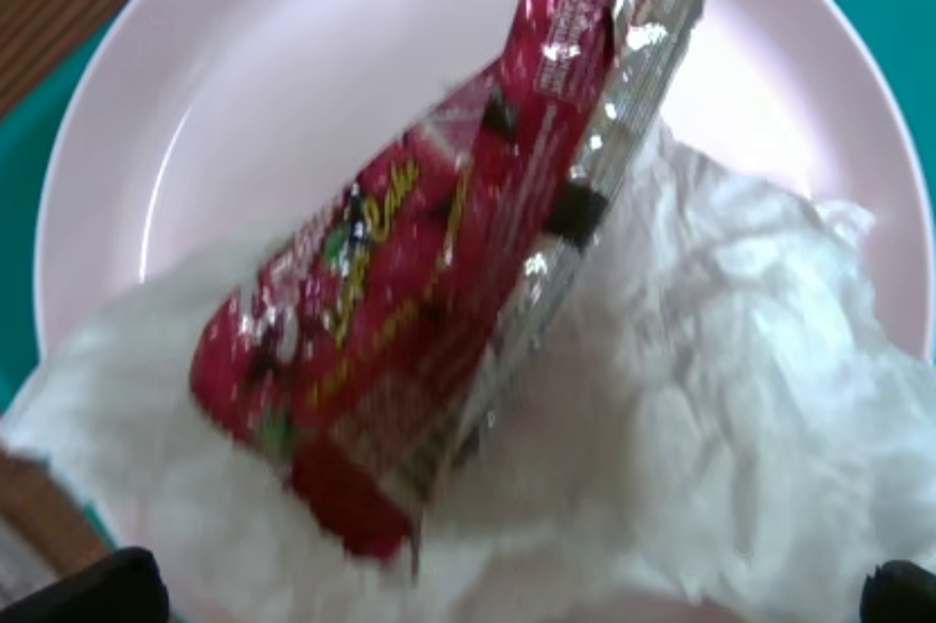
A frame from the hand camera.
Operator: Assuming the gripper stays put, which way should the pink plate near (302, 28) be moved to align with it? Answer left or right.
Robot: right
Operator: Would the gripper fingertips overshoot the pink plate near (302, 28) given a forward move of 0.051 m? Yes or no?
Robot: no
